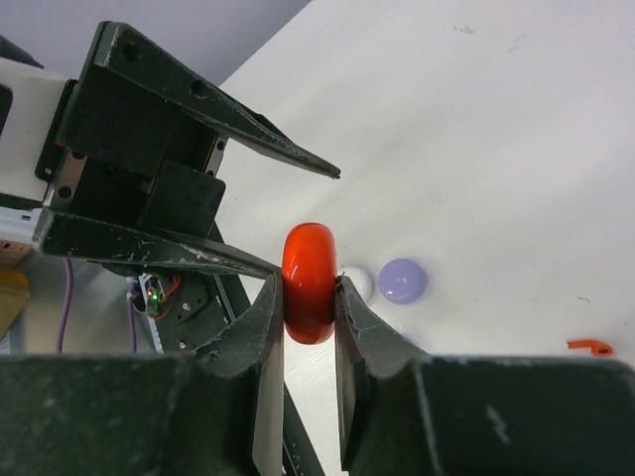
Need the closer of the surface at (76, 311) and the surface at (439, 271) to the camera. -> surface at (439, 271)
How far is the surface at (142, 69) located from the surface at (99, 99) in centimeters? -> 2.4
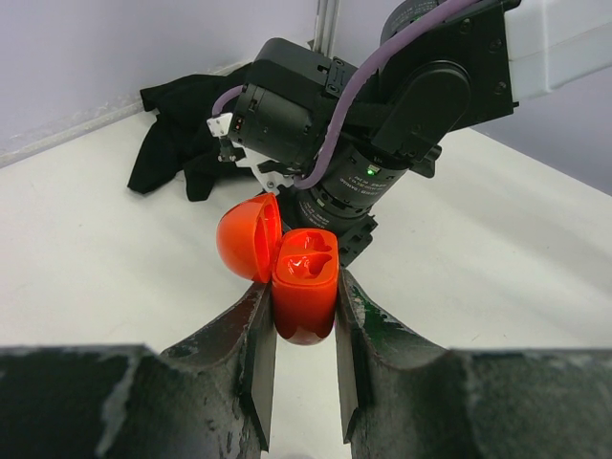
Need the closer of the surface at (375, 120) and the surface at (390, 309) to the camera. -> surface at (375, 120)
How far is the surface at (390, 309) located from the surface at (486, 40) in centimeters? -> 28.5
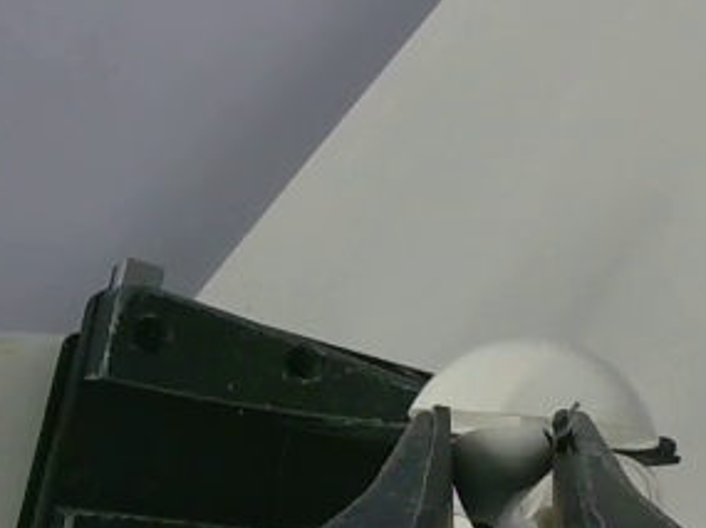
Need the closer of the surface at (414, 162) and the surface at (575, 298) to the camera. -> surface at (575, 298)
How far is the surface at (625, 206) located from the surface at (494, 373) in centimeters? -> 41.1
